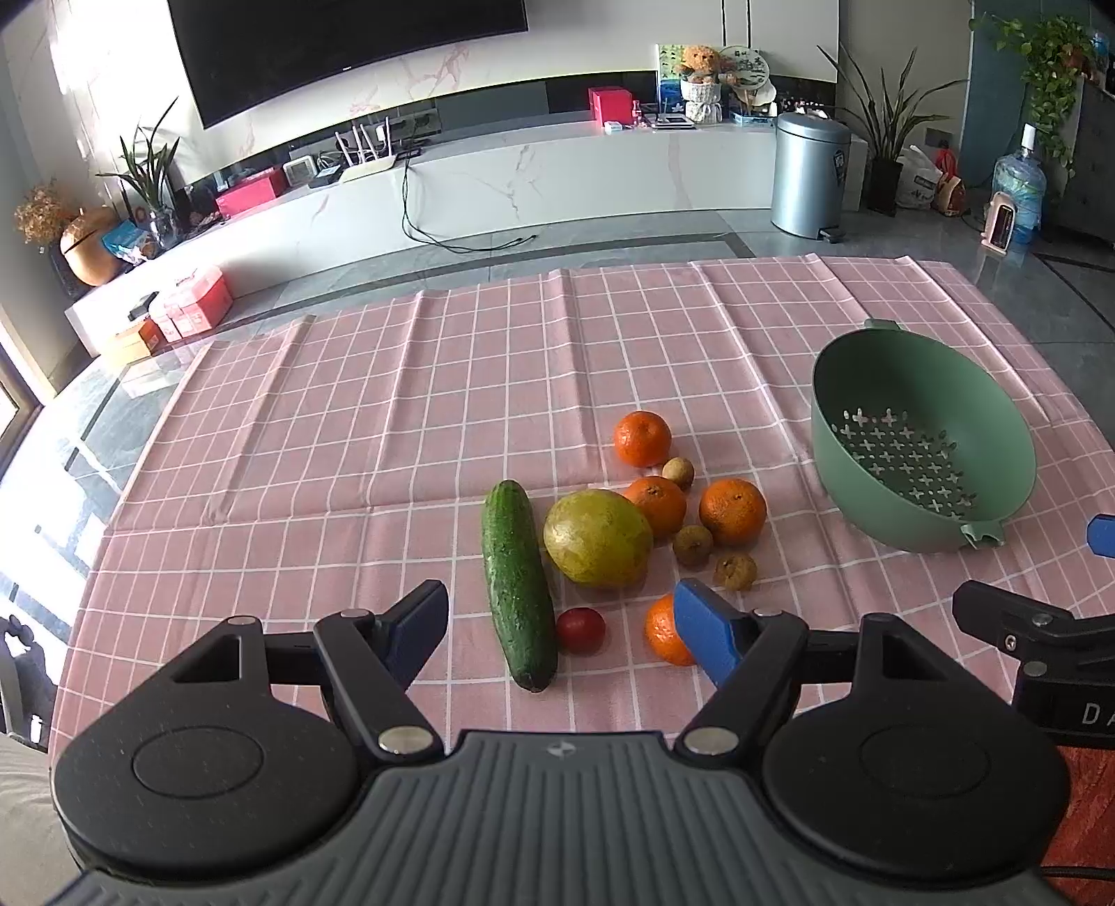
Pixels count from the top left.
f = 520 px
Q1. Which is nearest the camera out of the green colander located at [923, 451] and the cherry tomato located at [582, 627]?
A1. The cherry tomato.

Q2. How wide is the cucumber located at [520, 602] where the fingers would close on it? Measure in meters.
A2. 0.036 meters.

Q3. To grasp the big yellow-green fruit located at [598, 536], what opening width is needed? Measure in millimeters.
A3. 66 millimeters.

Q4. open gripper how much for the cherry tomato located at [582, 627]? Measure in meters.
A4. 0.029 meters.

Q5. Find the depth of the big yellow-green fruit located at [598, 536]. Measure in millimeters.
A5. 298 millimeters.

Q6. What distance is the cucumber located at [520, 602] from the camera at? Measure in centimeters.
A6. 30.0 centimeters.

